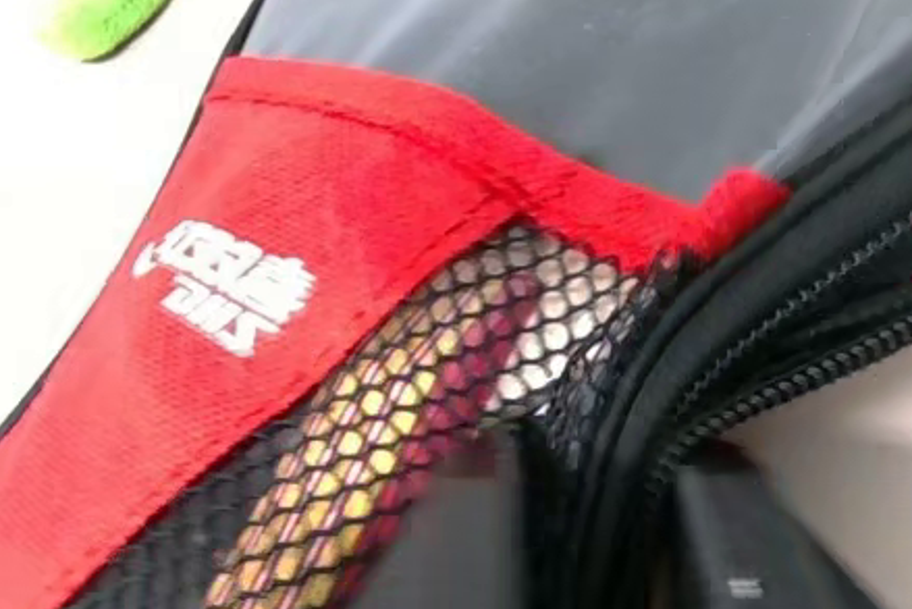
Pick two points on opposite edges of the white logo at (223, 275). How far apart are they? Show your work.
Actual size ≈ 1.3 cm
Opposite edges: (192, 324), (245, 242)
Apparent size = √((245 - 192)² + (324 - 242)²) = 98 px
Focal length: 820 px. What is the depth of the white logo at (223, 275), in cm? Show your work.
Distance = focal length · actual size / apparent size = 820 · 1.3 / 98 = 10.9 cm
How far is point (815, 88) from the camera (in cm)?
9.5
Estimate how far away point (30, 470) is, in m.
0.114
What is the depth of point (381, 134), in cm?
11.3
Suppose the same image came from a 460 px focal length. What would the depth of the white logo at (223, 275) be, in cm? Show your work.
Distance = focal length · actual size / apparent size = 460 · 1.3 / 98 = 6.1 cm
